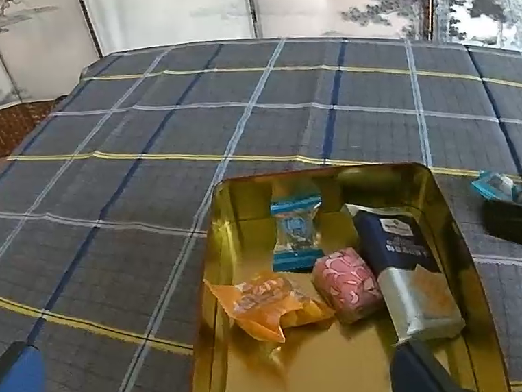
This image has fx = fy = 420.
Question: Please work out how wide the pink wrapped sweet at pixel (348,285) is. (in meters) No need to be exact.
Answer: 0.04 meters.

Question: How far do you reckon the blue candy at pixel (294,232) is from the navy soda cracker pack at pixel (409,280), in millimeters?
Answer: 97 millimeters.

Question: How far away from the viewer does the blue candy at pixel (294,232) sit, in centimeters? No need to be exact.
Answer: 32 centimeters.

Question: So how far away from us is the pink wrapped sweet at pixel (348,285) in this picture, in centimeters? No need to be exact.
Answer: 27 centimeters.

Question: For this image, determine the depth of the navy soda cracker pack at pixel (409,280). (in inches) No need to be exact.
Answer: 10 inches.

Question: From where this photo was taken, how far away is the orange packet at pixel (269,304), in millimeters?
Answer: 260 millimeters.

